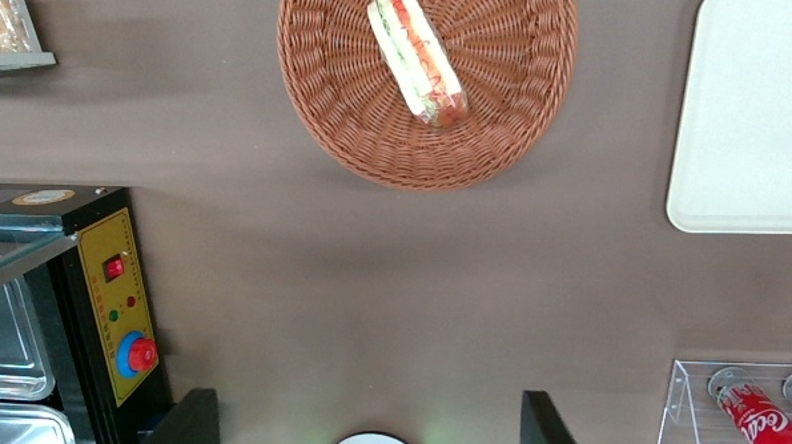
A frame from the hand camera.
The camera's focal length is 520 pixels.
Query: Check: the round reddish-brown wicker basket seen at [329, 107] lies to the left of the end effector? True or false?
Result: true
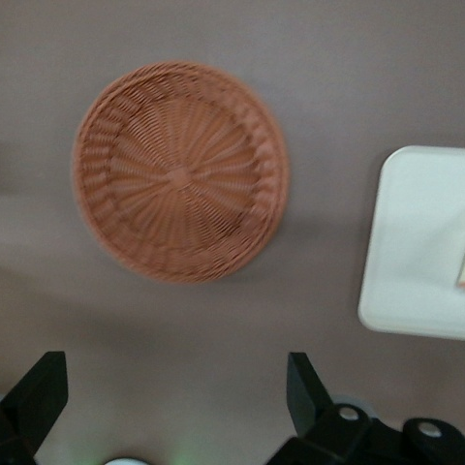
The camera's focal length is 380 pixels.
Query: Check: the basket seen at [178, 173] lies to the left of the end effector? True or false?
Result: true
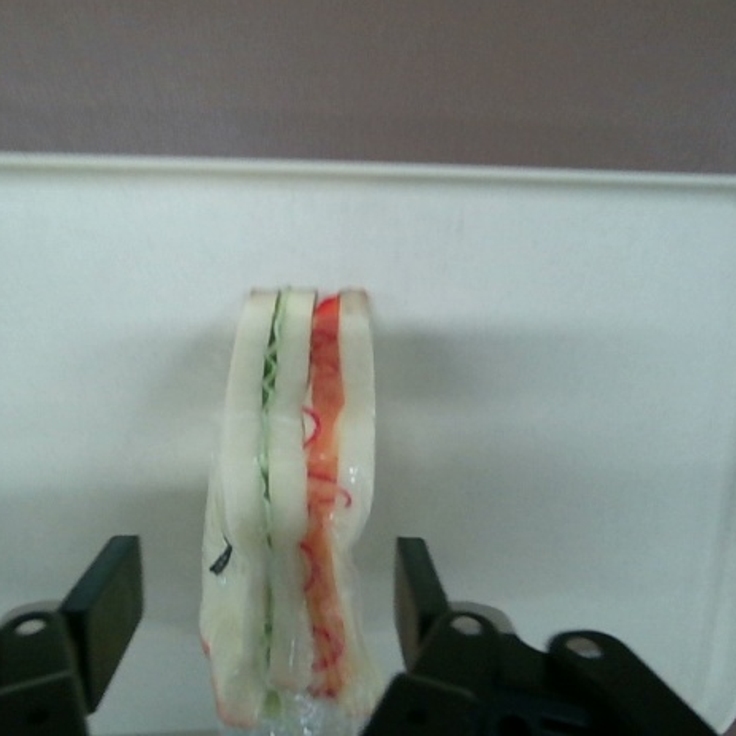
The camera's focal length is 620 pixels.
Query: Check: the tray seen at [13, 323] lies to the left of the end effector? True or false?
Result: true
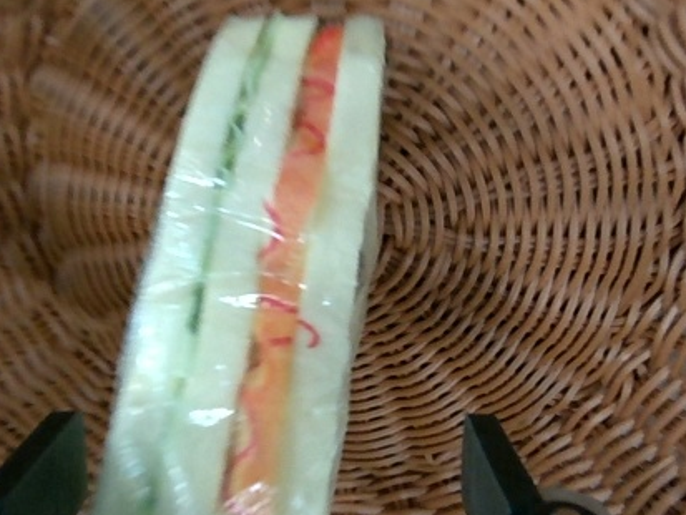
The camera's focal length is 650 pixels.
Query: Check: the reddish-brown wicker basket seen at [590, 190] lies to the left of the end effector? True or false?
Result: false
